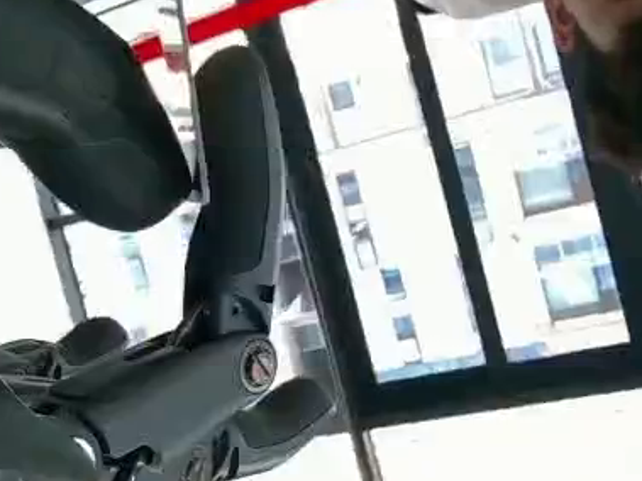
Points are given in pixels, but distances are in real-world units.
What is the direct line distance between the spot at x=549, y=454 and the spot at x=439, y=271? about 77.4 cm
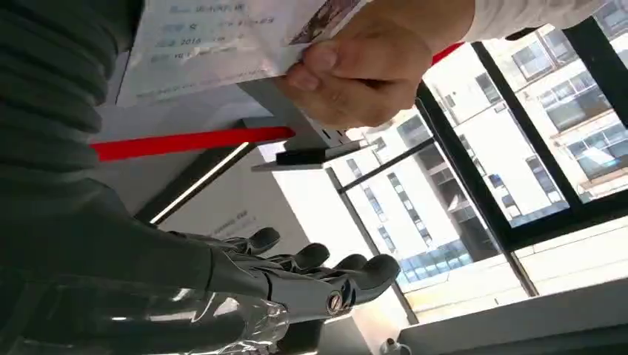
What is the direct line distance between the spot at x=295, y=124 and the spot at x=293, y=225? about 152.1 cm
